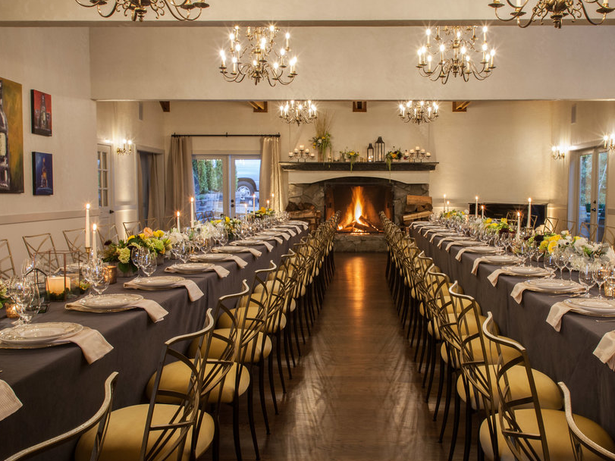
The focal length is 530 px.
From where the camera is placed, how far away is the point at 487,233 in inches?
234

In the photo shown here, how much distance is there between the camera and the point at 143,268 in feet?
11.2

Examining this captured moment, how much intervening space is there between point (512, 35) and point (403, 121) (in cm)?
500

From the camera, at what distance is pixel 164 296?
3010 mm

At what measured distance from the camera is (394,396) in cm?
368

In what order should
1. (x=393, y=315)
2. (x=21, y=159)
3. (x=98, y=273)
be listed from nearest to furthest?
1. (x=98, y=273)
2. (x=393, y=315)
3. (x=21, y=159)

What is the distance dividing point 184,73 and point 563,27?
6241 millimetres

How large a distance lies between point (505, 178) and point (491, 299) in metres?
10.0

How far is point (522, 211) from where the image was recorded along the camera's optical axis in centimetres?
1271

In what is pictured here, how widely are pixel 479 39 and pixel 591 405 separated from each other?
7.72 meters

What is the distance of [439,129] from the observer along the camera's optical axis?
13238 millimetres

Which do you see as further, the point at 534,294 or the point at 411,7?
the point at 411,7

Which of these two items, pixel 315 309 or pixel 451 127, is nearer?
pixel 315 309

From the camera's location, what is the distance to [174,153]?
45.4 ft

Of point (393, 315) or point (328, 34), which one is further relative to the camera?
point (328, 34)

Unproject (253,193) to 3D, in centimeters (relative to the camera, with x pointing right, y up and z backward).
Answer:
(-139, 97, -1412)

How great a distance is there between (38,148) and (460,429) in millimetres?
7012

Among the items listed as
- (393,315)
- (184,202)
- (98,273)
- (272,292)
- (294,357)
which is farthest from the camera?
(184,202)

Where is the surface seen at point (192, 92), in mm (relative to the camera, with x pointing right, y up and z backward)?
(-1898, 2307, -9028)

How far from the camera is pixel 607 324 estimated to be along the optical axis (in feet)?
7.20

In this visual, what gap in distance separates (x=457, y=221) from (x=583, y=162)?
493 cm

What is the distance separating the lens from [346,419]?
330 cm

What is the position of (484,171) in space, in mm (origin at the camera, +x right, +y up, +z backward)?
(4530, 1506, -13173)
